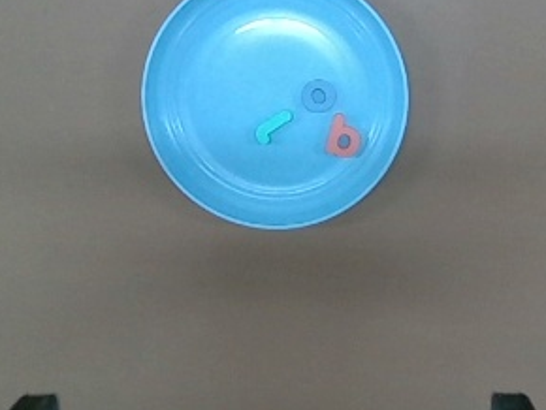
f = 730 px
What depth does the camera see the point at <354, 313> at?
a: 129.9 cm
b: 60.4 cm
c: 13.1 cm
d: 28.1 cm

b

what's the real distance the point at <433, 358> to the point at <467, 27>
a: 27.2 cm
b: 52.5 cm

a

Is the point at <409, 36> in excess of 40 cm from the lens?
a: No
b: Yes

b

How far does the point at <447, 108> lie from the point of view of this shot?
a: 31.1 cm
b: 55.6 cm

b

